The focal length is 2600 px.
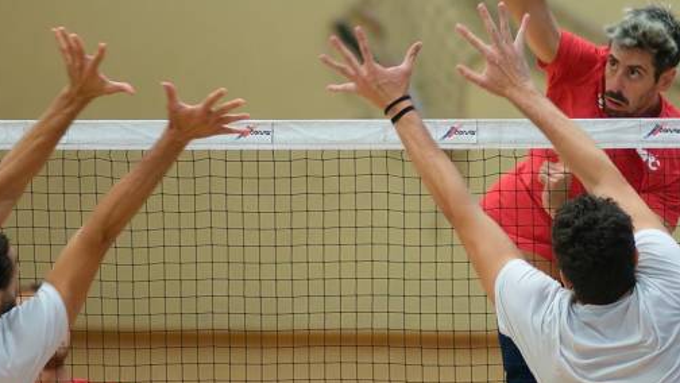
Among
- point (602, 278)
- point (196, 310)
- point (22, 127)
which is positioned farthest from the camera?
point (196, 310)

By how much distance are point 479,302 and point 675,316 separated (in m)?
14.1

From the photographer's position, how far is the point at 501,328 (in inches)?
306

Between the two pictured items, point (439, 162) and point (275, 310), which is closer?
point (439, 162)

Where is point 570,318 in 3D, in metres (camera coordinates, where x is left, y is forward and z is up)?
(-0.60, 6.80, -0.33)

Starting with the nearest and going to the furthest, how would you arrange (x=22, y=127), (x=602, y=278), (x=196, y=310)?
1. (x=602, y=278)
2. (x=22, y=127)
3. (x=196, y=310)

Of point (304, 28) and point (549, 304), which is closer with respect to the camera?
point (549, 304)

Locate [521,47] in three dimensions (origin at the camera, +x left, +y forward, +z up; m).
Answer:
(-0.54, 7.74, 0.43)

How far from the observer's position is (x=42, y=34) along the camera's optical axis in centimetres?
2196

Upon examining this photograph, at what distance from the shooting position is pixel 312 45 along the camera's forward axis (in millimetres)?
21472

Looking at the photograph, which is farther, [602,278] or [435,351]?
[435,351]

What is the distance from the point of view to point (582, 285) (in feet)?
22.0

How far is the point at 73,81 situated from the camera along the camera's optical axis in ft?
24.4

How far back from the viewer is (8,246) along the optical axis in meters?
6.85

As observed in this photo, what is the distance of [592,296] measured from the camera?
6710 mm

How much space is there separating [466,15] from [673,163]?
11.1 m

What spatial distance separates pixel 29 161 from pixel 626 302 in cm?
180

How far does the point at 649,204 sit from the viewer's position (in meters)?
10.4

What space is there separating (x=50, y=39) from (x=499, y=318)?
591 inches

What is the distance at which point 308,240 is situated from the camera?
69.6 feet

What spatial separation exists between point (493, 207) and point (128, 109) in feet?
38.1

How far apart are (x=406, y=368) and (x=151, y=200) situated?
3191 mm

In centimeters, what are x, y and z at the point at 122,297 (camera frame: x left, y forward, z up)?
(180, 2151, -88)
